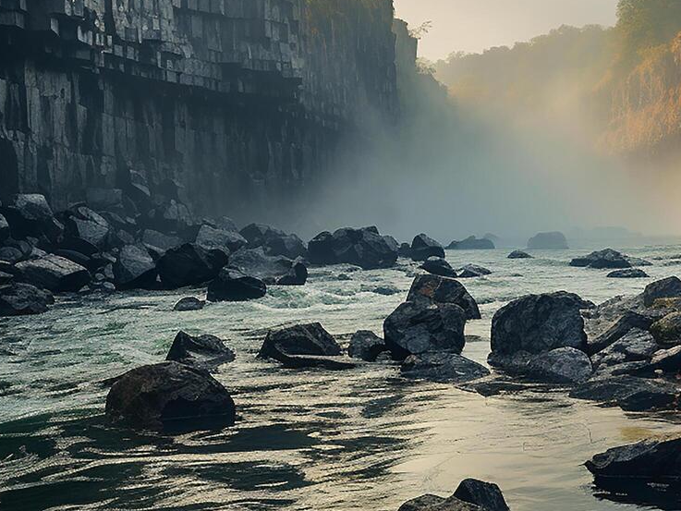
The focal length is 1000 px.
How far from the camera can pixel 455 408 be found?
10.3 m

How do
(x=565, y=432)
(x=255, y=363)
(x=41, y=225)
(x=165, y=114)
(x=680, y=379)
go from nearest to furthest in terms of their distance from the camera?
(x=565, y=432)
(x=680, y=379)
(x=255, y=363)
(x=41, y=225)
(x=165, y=114)

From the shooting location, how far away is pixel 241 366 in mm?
13678

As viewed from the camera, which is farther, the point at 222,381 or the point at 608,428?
the point at 222,381

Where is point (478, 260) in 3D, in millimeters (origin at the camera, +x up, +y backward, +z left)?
(-199, -43305, -5969)

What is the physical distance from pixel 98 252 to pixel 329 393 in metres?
20.3

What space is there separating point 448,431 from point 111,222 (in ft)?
107

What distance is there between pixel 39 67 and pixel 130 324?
24.1 m

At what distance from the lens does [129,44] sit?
142ft

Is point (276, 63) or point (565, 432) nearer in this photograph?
point (565, 432)

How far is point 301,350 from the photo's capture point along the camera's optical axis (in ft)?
46.5

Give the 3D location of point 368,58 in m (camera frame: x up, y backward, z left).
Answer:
(13.84, -71.57, -2.05)

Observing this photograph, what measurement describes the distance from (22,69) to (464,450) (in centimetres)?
3438

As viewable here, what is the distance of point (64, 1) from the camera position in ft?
119

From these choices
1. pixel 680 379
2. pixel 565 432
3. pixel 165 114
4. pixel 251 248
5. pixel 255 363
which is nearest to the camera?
pixel 565 432

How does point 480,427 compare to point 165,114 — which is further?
point 165,114

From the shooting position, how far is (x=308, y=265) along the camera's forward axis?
38.5 metres

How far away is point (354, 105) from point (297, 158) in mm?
9212

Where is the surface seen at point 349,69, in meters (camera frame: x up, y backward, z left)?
(12.43, -68.29, -0.73)

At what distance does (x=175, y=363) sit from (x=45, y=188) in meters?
31.3

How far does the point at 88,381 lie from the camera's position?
42.0ft

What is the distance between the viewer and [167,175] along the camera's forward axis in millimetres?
49863

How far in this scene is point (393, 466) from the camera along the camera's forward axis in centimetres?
788
